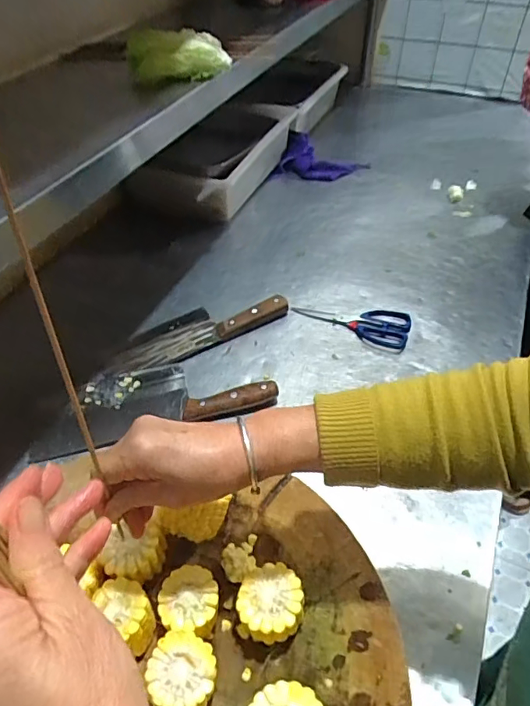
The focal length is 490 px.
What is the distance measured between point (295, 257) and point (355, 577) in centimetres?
57.9

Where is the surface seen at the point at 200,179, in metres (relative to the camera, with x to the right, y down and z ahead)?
(-0.117, -0.315, 0.890)

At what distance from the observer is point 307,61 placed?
4.155 feet

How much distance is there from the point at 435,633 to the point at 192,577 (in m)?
0.25

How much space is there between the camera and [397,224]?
961mm

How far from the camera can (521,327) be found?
0.76 meters

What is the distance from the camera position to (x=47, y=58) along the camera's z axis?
771 mm

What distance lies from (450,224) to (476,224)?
53 millimetres

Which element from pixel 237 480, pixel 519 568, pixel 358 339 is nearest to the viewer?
pixel 237 480

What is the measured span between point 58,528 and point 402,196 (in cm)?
95.3

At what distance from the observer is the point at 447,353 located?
723mm

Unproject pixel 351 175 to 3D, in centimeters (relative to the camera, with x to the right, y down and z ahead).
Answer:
(19.1, -39.0, 108.1)

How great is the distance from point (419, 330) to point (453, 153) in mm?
642

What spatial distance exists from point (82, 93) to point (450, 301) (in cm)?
69.3

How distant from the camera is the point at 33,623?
0.19 m

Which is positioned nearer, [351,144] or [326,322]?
[326,322]

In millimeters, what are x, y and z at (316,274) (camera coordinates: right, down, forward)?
(89, -135, 845)

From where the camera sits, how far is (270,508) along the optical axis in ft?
1.54

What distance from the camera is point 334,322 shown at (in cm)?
76.3

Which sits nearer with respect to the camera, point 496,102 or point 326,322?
point 326,322

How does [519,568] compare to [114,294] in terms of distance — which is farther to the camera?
[114,294]

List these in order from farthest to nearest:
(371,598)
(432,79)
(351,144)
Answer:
1. (432,79)
2. (351,144)
3. (371,598)

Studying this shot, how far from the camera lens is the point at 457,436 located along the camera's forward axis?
33.0 cm
